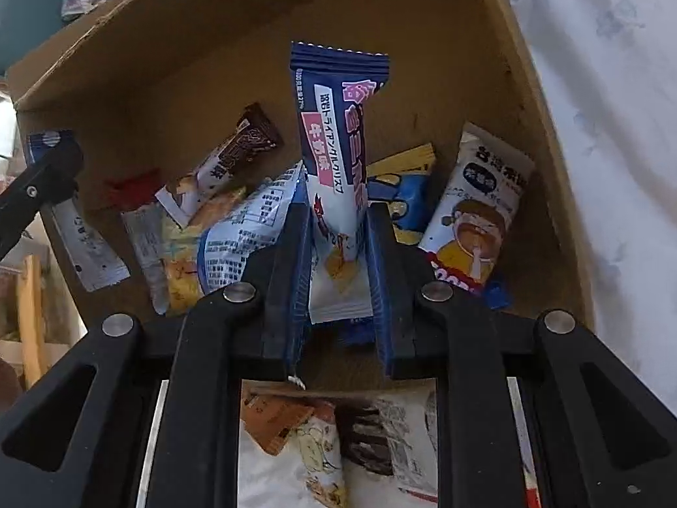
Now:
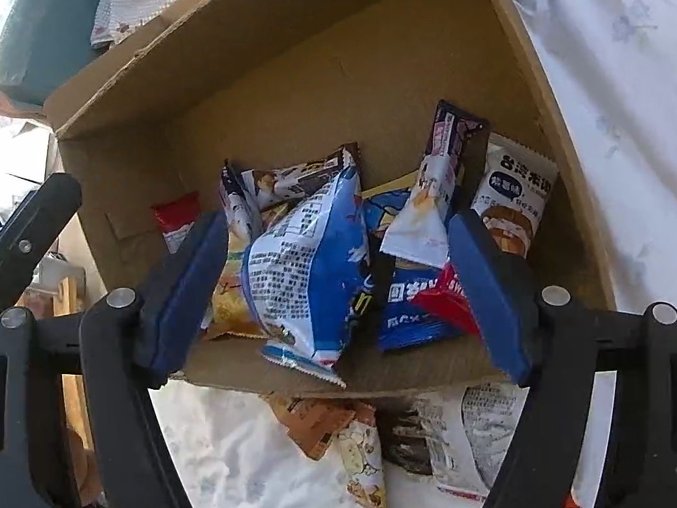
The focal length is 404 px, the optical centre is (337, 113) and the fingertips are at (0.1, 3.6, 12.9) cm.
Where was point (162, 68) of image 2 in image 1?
[126, 39]
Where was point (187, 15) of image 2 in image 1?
out of view
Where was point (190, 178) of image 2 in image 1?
[152, 156]
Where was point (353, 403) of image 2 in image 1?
[311, 400]
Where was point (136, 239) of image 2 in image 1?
[91, 217]
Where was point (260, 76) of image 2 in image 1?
[229, 52]
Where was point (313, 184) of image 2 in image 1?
[275, 168]
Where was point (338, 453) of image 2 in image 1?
[296, 448]
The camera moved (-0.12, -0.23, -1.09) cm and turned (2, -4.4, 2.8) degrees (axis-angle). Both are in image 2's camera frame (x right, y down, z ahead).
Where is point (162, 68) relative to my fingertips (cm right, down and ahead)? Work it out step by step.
In image 1: (126, 39)
Lens distortion: too large to triangulate
Depth by eye: about 20.2 cm
Right of the camera: about -9.4 cm
Down from the camera: about -2.4 cm
From the fingertips = (right, down, depth) - fingertips = (-9.4, -2.4, 20.2) - (0.1, 3.6, 12.9) = (-9.5, -6.0, 7.3) cm
Would the fingertips close on that exact spot? no
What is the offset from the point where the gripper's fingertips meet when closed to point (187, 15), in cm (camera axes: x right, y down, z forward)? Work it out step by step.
In image 1: out of view, so can't triangulate
Depth by eye: about 16.1 cm
Right of the camera: about -6.4 cm
Down from the camera: about -4.2 cm
From the fingertips = (right, down, depth) - fingertips = (-6.4, -4.2, 16.1) - (0.1, 3.6, 12.9) = (-6.5, -7.8, 3.2) cm
Would the fingertips close on that exact spot? no
